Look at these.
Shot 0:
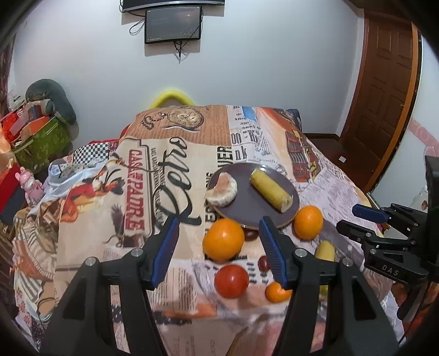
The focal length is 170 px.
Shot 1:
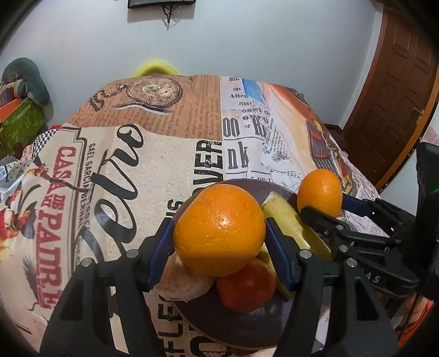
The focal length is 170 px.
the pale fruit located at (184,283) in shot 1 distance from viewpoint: 108 millimetres.
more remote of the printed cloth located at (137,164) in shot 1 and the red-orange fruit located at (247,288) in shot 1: The printed cloth.
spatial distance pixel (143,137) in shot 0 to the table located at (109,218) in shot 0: 284 millimetres.
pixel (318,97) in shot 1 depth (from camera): 1344 millimetres.
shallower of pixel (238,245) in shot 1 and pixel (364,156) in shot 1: Pixel (238,245) in shot 1.
